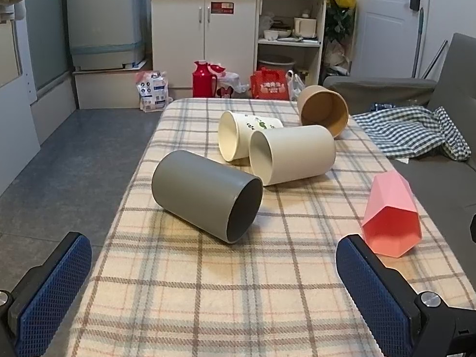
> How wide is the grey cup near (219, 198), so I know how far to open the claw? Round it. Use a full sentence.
The width of the grey cup near (219, 198) is 7 cm.
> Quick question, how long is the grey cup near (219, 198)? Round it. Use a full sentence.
The physical length of the grey cup near (219, 198) comes to roughly 12 cm.
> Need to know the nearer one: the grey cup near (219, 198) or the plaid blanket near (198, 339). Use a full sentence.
Of the plaid blanket near (198, 339) and the grey cup near (219, 198), the one nearer the lens is the plaid blanket.
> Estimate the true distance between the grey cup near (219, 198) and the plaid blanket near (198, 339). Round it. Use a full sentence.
The grey cup near (219, 198) and the plaid blanket near (198, 339) are 13 cm apart.
